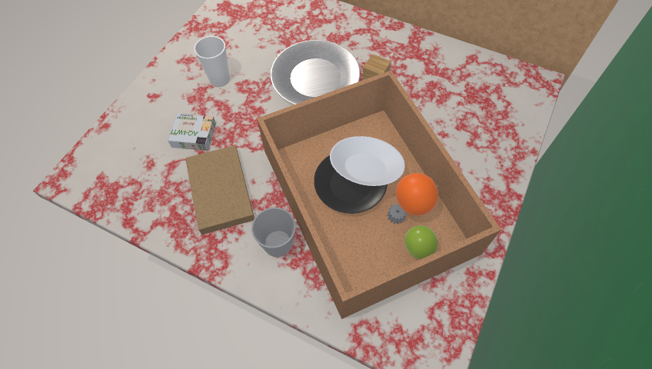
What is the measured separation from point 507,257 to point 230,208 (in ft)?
2.60

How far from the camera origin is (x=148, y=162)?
3.322 ft

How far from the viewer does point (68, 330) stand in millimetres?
1601

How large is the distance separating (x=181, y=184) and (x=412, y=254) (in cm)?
50.0

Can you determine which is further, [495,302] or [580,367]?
[495,302]

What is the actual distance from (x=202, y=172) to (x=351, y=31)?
545 mm

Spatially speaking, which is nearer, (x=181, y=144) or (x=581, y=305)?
(x=581, y=305)

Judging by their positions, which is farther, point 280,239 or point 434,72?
point 434,72

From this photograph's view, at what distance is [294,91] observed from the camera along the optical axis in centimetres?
109.5

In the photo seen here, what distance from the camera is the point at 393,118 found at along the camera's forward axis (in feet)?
3.40

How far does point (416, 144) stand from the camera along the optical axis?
0.97m

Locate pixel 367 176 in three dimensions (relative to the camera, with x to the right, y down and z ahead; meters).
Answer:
(0.083, -0.016, 0.930)

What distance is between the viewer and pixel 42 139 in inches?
78.52

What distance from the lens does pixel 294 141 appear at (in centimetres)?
101.9

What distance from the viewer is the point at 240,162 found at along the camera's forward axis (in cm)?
99.9

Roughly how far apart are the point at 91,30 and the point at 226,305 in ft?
5.25

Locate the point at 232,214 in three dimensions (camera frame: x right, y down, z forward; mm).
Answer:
(-185, 60, 919)
